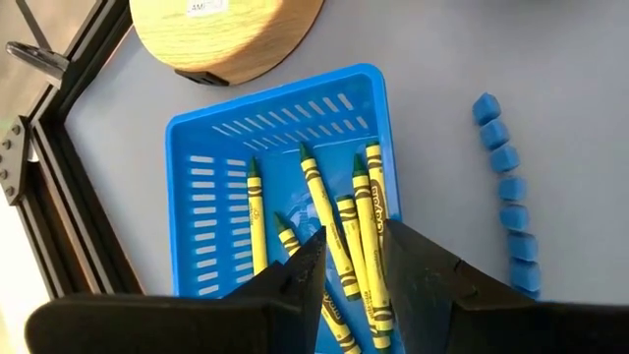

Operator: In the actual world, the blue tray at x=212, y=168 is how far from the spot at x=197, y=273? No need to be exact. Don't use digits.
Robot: Six centimetres
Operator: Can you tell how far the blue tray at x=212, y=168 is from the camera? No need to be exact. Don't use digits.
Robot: Eighteen centimetres
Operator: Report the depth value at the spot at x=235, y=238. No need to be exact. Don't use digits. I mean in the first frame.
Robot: Nineteen centimetres
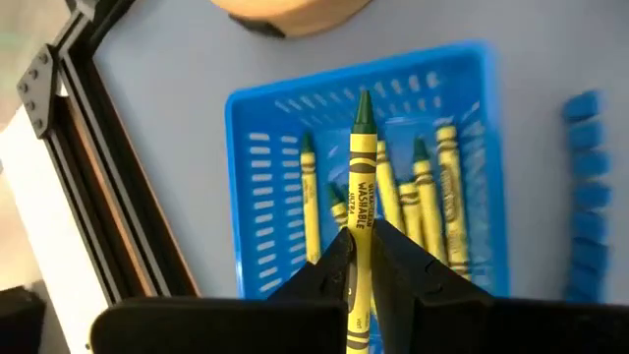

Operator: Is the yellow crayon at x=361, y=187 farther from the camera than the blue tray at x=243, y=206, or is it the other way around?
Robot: The blue tray
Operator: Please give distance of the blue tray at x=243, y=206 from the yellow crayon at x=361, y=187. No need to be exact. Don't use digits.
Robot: Seven centimetres
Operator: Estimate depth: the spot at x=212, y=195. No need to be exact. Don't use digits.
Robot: Twenty-three centimetres
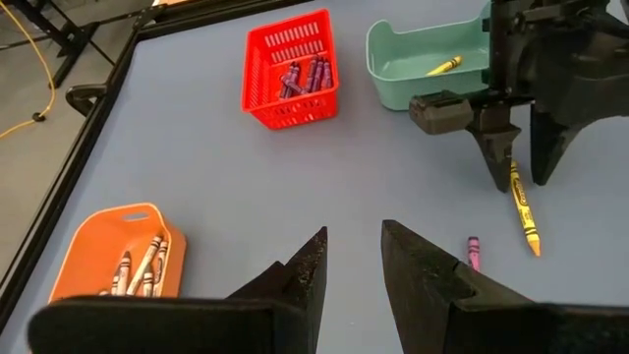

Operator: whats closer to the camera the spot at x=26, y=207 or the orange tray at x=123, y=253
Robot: The orange tray at x=123, y=253
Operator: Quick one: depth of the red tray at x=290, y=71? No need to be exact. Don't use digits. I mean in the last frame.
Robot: Forty-four centimetres
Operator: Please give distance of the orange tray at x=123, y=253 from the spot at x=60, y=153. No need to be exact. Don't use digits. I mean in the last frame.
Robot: Two hundred five centimetres
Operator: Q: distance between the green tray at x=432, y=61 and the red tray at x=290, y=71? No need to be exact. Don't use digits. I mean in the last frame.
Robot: Nineteen centimetres
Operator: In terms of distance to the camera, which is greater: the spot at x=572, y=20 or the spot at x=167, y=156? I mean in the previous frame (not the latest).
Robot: The spot at x=167, y=156
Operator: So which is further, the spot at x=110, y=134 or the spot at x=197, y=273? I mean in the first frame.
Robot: The spot at x=110, y=134
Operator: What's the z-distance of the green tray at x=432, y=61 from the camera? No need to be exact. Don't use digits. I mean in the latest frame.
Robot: Forty centimetres
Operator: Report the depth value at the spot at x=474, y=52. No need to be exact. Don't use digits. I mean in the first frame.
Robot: Sixteen centimetres
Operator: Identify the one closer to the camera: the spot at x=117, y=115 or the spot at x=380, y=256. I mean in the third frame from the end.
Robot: The spot at x=380, y=256
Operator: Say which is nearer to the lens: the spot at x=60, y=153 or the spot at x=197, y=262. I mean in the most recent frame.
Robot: The spot at x=197, y=262
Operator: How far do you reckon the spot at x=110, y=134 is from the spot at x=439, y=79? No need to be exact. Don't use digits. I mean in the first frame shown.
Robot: Twenty-six centimetres
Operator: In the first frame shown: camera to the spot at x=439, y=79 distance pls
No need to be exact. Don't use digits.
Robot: Sixteen centimetres
